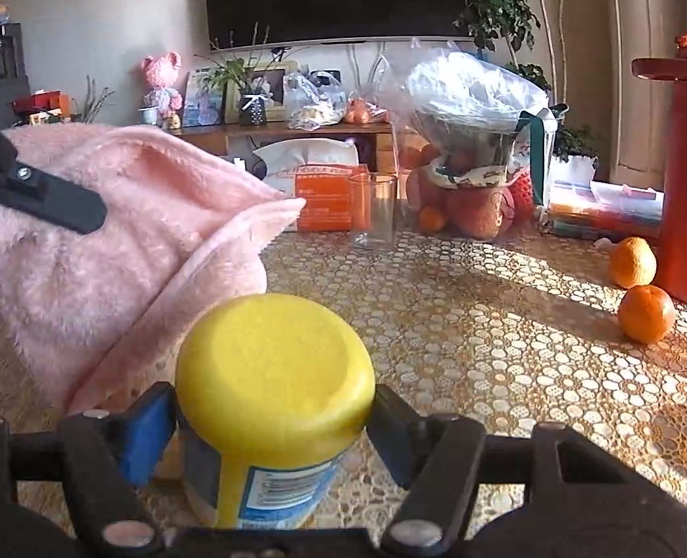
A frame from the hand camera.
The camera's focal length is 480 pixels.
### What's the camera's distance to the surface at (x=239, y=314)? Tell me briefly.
The range from the camera to the surface at (x=239, y=314) is 119 millimeters.

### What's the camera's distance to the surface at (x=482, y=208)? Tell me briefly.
The range from the camera to the surface at (x=482, y=208) is 549 millimeters.

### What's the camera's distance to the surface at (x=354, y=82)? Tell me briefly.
The range from the camera to the surface at (x=354, y=82) is 1978 millimeters.

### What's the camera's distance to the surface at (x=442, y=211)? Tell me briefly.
The range from the camera to the surface at (x=442, y=211) is 584 millimeters.

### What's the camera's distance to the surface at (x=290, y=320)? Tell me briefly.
The range from the camera to the surface at (x=290, y=320) is 121 millimeters.

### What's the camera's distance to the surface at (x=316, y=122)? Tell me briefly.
The range from the camera to the surface at (x=316, y=122) is 1720 millimeters.

